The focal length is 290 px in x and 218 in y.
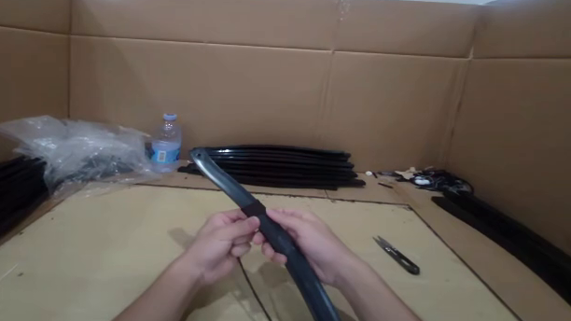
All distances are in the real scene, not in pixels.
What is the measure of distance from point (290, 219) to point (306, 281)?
0.08 metres

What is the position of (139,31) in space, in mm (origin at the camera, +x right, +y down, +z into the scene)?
(-382, -434, 649)

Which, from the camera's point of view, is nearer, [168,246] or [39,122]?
[168,246]

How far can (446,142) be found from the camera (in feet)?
2.97

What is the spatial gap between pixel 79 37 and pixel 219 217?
2.381 feet

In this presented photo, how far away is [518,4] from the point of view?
64.2cm

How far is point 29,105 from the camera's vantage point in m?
0.63

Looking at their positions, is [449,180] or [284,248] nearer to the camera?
[284,248]

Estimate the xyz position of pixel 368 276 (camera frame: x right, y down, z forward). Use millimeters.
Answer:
(84, 152, 390)

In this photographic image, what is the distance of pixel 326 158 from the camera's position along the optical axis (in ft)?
2.76

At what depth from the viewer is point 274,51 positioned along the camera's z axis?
708 millimetres

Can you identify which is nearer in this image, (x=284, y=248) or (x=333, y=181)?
(x=284, y=248)

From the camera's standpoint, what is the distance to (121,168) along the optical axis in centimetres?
68.3

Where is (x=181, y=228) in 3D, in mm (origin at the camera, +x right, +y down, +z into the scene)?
(-188, 155, 582)

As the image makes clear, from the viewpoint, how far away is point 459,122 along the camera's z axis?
84.8 cm

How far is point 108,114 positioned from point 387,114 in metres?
0.79

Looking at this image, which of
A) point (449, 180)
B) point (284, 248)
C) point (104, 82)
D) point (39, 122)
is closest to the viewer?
point (284, 248)

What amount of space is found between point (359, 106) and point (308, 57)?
23.0 cm

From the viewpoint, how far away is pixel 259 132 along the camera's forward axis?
32.80 inches

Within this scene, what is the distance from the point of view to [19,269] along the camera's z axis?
44.9cm

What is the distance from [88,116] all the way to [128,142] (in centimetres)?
21.8

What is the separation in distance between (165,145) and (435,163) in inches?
29.61

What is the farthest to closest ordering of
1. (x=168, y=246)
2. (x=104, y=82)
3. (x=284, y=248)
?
(x=104, y=82) > (x=168, y=246) > (x=284, y=248)
